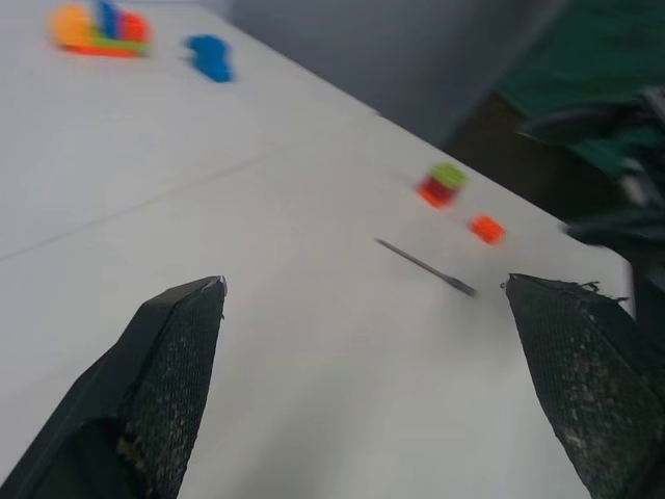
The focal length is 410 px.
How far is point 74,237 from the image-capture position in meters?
0.263

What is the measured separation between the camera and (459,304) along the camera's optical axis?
352mm

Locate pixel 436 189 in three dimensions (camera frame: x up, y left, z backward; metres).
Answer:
(0.065, -0.114, -0.477)

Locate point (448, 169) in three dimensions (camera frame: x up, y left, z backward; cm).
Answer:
(9.0, -12.9, -48.6)

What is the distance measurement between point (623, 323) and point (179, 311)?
7.7cm

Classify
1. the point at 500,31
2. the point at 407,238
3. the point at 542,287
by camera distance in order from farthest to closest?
the point at 500,31 > the point at 407,238 > the point at 542,287

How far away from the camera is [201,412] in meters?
0.086

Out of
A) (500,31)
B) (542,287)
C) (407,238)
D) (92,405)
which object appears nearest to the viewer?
(92,405)

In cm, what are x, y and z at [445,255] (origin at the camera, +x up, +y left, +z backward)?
(-0.8, -10.6, -40.8)

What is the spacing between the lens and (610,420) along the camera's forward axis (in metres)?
0.066

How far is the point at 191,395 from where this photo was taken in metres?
0.079

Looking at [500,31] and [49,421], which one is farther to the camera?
[500,31]

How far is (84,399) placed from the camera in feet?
0.192

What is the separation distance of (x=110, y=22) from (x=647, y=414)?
0.575m

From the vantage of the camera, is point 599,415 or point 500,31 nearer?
point 599,415

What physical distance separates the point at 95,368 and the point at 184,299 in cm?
2.0

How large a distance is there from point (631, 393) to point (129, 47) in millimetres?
581

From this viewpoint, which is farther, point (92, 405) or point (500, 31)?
point (500, 31)

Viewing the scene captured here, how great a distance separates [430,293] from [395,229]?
0.290ft

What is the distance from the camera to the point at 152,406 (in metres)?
0.063

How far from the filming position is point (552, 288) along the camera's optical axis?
0.084m

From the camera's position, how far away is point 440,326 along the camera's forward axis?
321mm
